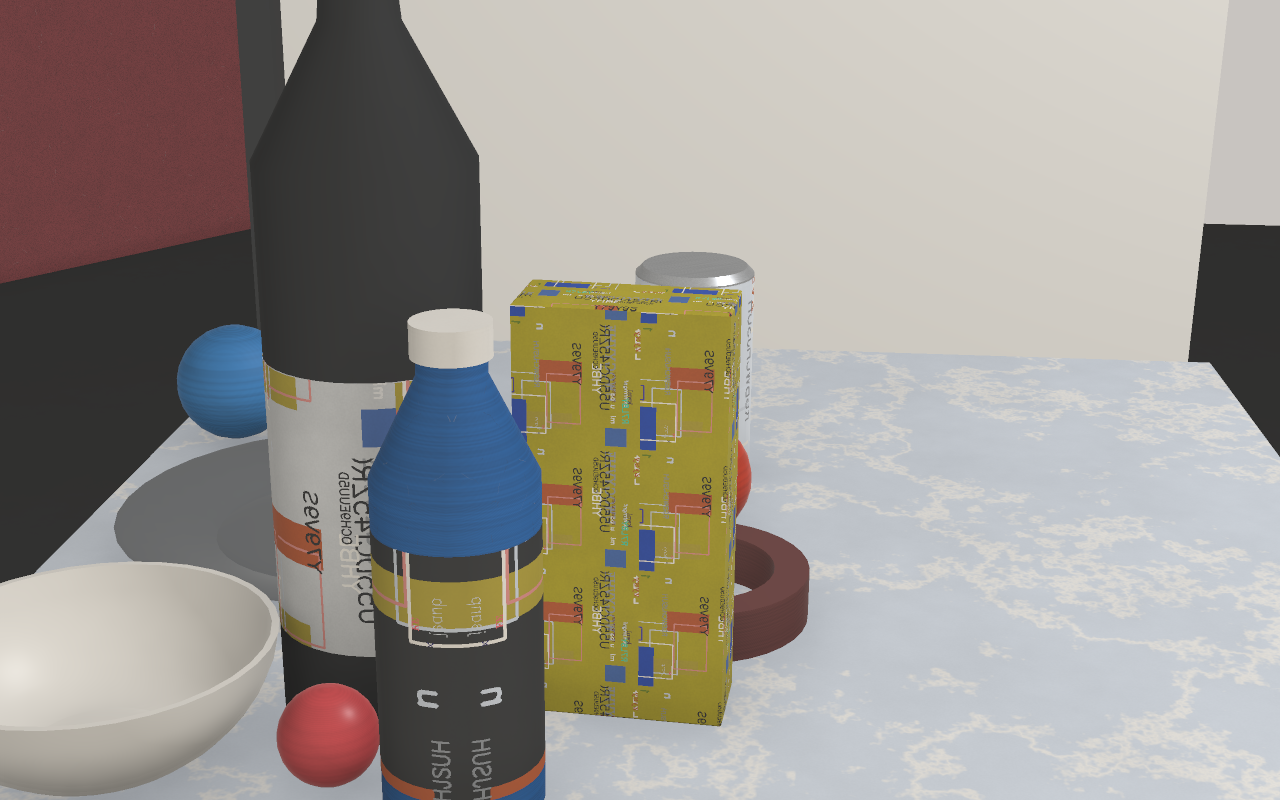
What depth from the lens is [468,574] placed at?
2.004ft

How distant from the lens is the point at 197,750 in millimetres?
661

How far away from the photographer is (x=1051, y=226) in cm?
129.5

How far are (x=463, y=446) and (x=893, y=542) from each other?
363 mm

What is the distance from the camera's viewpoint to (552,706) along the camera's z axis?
73.4 centimetres

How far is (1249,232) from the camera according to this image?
5.158m

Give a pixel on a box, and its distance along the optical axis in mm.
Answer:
[633, 491], 697 mm

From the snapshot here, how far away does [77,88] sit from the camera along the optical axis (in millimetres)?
4576

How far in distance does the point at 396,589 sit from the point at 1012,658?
30.7 cm

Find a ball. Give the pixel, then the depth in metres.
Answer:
(328, 735), 0.658 metres

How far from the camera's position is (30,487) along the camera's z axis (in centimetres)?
318.4

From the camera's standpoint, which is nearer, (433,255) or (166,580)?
(433,255)

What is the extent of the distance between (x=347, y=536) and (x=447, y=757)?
10.0cm

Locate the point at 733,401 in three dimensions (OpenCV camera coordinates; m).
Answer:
(0.037, 0.001, 0.694)

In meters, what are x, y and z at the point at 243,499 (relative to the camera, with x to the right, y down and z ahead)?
(-0.215, 0.054, 0.943)

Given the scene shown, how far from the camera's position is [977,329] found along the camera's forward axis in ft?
4.347

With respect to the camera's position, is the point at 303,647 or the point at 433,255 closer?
the point at 433,255

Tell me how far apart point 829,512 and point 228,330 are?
0.370 meters

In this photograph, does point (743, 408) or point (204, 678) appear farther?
point (743, 408)
